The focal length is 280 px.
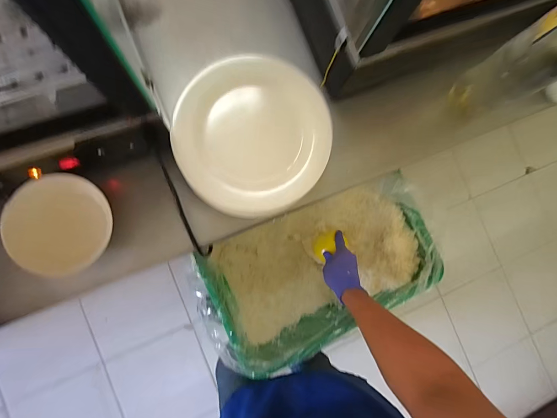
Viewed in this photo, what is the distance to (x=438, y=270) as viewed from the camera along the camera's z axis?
2.108 feet

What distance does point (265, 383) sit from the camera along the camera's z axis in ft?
2.097

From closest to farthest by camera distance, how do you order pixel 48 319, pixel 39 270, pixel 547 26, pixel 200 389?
pixel 547 26, pixel 39 270, pixel 48 319, pixel 200 389

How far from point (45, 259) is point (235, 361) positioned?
0.389 meters

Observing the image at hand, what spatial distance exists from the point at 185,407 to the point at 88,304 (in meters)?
0.662

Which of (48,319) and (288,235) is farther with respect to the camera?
(48,319)

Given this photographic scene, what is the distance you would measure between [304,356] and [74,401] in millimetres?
1115

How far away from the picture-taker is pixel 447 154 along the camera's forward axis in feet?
4.618

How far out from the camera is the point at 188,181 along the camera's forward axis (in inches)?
17.22

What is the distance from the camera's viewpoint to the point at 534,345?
139.9 centimetres

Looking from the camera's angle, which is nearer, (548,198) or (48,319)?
(48,319)

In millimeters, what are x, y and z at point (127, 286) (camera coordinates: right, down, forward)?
(-670, 343, 1246)

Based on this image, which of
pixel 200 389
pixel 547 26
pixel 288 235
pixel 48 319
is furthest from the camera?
pixel 200 389

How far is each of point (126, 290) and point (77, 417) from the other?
51.1cm

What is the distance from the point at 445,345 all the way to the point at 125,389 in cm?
145.6

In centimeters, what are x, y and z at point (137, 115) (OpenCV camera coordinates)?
(-17.1, -11.4, 34.4)

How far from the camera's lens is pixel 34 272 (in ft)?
1.468

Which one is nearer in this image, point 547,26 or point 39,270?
point 547,26

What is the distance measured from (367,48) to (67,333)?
1.367 meters

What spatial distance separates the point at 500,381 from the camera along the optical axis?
1.377 meters

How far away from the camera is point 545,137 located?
55.78 inches

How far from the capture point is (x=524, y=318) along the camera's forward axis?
141.1 cm

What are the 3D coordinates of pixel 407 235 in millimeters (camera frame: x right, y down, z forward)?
(307, 63, 667)
